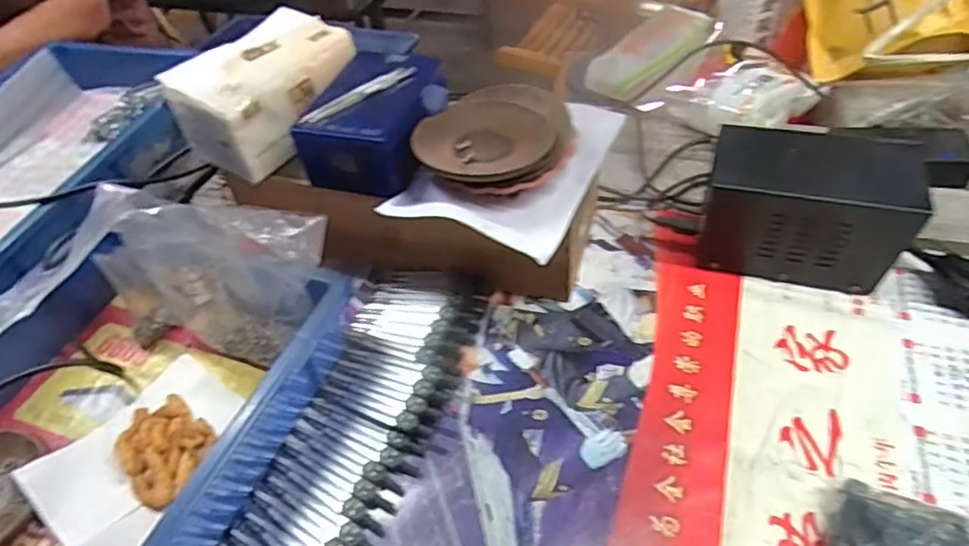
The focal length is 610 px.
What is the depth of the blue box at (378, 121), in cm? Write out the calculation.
Edges: (398, 50), (337, 190)
Actual size ≈ 13.8 cm
Apparent size = √((398 − 337)² + (190 − 50)²) = 153 px
Distance = focal length × actual size ÷ apparent size = 610 × 13.8 ÷ 153 = 55.0 cm
